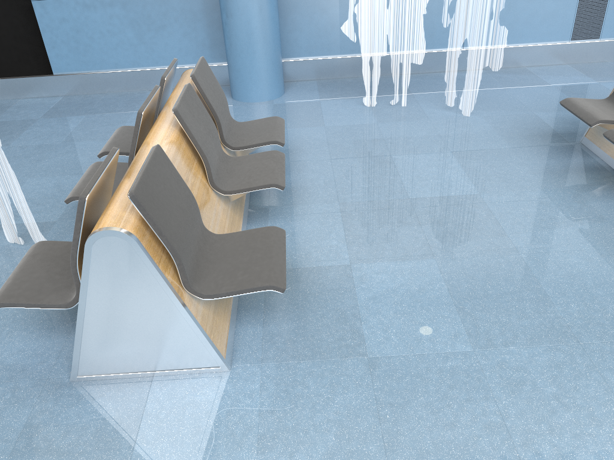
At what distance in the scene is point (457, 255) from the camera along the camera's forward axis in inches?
122

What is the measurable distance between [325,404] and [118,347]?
3.07ft

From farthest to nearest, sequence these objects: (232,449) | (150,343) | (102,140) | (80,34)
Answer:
1. (80,34)
2. (102,140)
3. (150,343)
4. (232,449)

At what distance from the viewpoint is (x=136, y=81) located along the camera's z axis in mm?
6172

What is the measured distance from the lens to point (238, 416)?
2211 millimetres

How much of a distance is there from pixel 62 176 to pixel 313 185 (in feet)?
6.79

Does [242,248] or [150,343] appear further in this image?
[242,248]

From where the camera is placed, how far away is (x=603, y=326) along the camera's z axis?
255 cm

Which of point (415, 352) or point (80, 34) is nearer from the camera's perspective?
point (415, 352)

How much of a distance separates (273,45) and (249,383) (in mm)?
4027

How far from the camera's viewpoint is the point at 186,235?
234 cm

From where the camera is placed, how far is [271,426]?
2.16 m

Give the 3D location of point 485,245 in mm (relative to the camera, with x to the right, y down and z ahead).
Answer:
(1066, 91, 3177)

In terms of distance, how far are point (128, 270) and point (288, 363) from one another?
84cm

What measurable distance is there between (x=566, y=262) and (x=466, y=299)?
69cm

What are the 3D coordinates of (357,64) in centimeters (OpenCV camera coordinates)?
(59, -192, 616)

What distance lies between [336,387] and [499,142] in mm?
2949

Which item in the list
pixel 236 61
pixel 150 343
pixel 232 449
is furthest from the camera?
pixel 236 61

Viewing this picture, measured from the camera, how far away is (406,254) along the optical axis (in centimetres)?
314

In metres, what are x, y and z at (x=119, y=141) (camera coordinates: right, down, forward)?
(-1.34, -0.63, 3.80)

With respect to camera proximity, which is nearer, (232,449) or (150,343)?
(232,449)

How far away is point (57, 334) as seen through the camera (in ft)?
8.86

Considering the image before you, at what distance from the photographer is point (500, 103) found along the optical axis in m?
5.25
